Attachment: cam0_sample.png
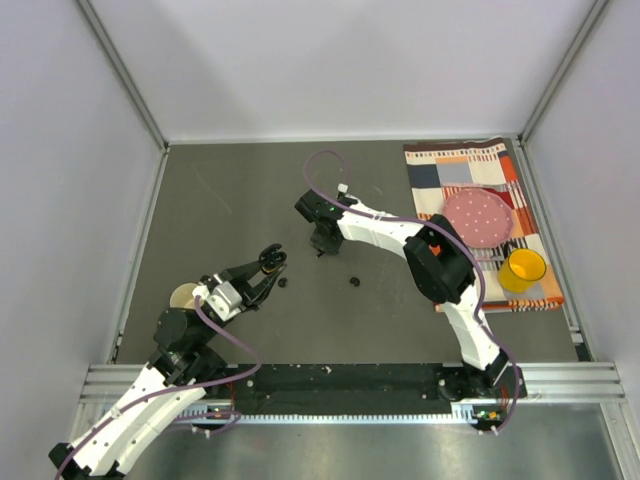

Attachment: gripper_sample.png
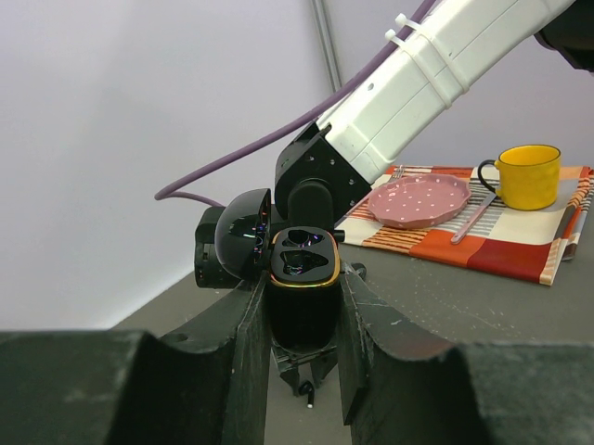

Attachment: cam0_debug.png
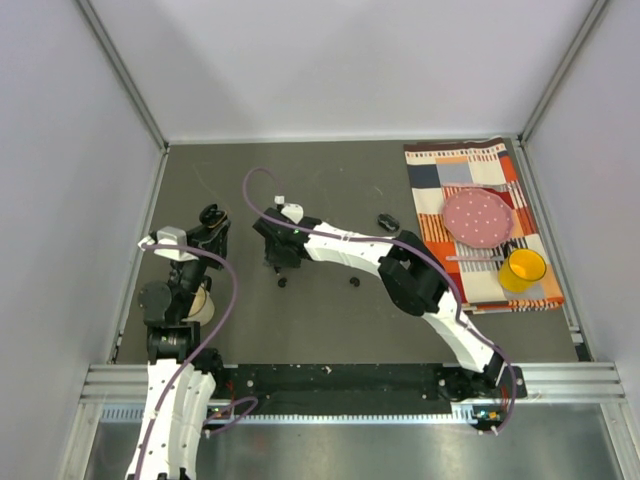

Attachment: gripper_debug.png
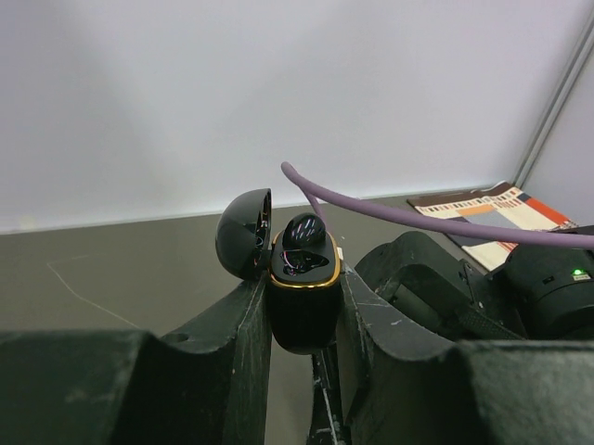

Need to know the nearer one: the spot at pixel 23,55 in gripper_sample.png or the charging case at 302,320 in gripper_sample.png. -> The charging case at 302,320 in gripper_sample.png
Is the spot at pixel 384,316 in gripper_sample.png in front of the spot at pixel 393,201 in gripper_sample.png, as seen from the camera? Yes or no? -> Yes
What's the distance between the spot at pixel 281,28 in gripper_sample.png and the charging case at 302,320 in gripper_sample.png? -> Around 897 mm
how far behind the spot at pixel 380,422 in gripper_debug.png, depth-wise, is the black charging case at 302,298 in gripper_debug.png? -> Around 47 mm
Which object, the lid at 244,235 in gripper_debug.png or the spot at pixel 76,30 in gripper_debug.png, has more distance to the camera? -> The spot at pixel 76,30 in gripper_debug.png
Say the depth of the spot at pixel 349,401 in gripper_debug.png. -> Around 92 mm
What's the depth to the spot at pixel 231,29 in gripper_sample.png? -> Around 770 mm
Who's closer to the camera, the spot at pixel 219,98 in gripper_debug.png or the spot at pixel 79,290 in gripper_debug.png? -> The spot at pixel 79,290 in gripper_debug.png
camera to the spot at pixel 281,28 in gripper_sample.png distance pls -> Around 861 mm
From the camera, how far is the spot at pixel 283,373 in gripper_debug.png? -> Around 425 mm
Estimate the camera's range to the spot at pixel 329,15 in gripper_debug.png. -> Around 589 mm
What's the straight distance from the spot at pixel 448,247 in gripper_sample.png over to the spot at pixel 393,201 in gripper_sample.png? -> Around 199 mm
